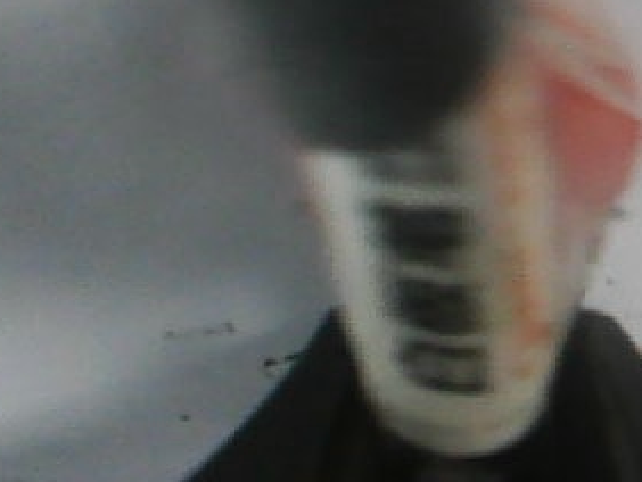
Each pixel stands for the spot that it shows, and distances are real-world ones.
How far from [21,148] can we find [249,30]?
0.079 feet

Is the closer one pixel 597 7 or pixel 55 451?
pixel 597 7

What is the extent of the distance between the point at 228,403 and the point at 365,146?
50 millimetres

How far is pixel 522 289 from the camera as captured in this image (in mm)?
100

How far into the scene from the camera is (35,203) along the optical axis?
0.356 feet

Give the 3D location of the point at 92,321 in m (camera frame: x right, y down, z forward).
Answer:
(-0.024, 0.008, 0.123)

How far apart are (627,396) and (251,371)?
0.049 metres

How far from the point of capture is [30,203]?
0.109 metres

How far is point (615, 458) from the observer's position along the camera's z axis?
0.087m

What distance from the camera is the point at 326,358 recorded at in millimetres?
109

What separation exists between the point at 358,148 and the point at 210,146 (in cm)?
1.4

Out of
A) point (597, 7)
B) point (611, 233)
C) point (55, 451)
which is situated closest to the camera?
point (597, 7)

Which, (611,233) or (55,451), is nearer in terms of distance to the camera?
(611,233)

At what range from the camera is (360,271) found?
0.335 feet

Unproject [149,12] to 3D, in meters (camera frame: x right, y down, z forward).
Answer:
(-0.014, -0.018, 0.092)

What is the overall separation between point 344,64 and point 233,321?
3.9 cm

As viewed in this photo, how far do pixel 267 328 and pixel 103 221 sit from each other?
24mm

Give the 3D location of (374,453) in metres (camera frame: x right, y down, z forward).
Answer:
(0.005, 0.019, 0.105)

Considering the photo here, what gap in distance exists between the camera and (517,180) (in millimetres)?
98

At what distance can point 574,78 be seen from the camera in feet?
0.315

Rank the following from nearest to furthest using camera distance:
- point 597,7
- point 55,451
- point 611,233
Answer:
1. point 597,7
2. point 611,233
3. point 55,451

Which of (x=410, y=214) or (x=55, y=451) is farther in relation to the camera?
(x=55, y=451)

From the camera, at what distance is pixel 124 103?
0.325ft
